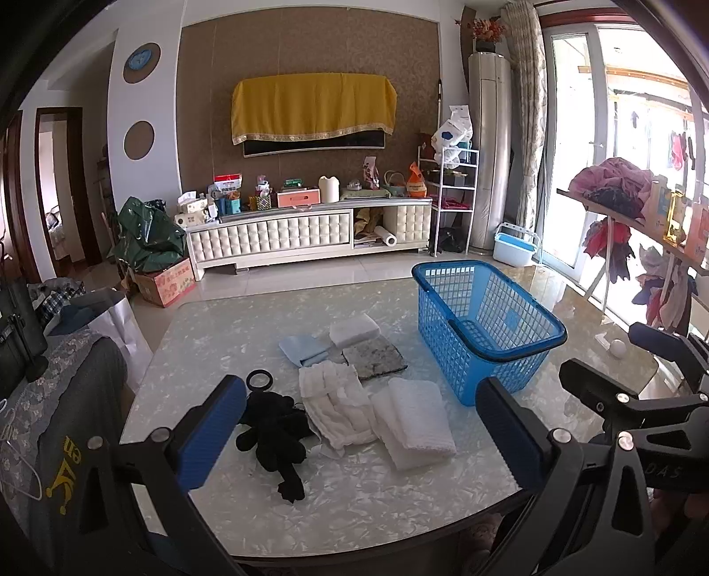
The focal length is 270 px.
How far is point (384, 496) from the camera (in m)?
0.256
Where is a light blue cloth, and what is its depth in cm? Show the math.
Location: (304, 351)
Endpoints: (284, 353), (329, 347)
Apparent size = √((329 − 284)² + (353 − 347)²) = 45 px
Actual size ≈ 8.4 cm
Depth = focal length × actual size / apparent size = 270 × 8.4 / 45 = 50.4 cm
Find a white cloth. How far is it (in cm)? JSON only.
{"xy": [336, 401], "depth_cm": 37.2}
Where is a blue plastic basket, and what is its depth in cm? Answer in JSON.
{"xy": [481, 324], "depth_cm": 51.7}
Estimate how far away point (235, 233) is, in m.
1.565
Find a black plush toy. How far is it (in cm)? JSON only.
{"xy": [271, 414], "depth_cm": 31.3}
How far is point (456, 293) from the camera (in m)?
0.491
